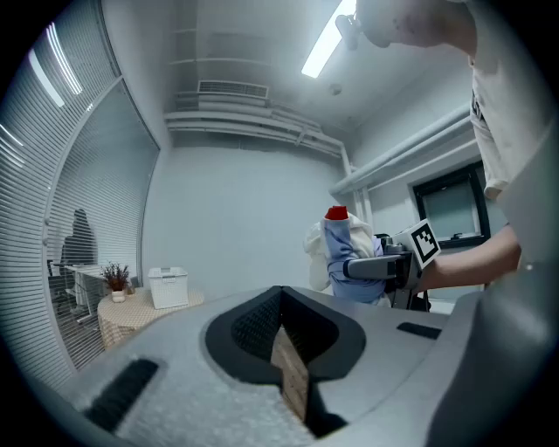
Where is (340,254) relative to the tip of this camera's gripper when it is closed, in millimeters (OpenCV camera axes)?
(81, -6, 74)

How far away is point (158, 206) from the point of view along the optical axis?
1.39m

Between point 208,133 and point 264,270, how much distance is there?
7.698ft

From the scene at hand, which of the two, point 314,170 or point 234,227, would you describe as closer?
point 234,227

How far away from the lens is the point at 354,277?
0.524ft

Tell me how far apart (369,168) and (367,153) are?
1.904 ft

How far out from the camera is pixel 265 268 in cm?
169.6

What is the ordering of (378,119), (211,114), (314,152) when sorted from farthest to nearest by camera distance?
(314,152) → (378,119) → (211,114)

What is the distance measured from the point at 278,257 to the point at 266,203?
2.529 feet

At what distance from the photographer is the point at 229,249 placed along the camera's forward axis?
1604mm

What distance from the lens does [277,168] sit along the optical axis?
2.04m

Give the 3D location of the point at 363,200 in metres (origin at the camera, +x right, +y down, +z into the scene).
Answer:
(1.367, -0.364, 1.941)

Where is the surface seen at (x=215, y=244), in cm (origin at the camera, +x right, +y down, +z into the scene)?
(-82.7, 28.5, 156.0)

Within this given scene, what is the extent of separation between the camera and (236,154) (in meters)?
1.87

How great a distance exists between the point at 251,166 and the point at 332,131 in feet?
5.21

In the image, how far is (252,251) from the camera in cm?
169.0

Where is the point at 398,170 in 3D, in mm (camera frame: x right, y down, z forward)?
(1664, -732, 1416)

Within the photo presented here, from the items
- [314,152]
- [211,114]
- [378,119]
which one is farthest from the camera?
[314,152]

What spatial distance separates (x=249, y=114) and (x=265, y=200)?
4.008 ft

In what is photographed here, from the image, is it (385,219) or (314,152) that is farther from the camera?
(314,152)

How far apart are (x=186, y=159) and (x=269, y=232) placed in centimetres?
166.9

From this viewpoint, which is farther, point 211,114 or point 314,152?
point 314,152

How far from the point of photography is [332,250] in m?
0.19

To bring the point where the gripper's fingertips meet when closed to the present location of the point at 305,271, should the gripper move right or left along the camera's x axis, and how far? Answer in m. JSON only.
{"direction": "right", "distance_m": 0.357}

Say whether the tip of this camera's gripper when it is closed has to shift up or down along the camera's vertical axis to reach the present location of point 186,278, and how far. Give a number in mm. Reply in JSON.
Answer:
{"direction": "down", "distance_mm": 301}

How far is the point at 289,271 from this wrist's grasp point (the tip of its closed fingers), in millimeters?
1794

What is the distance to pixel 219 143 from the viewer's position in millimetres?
1818
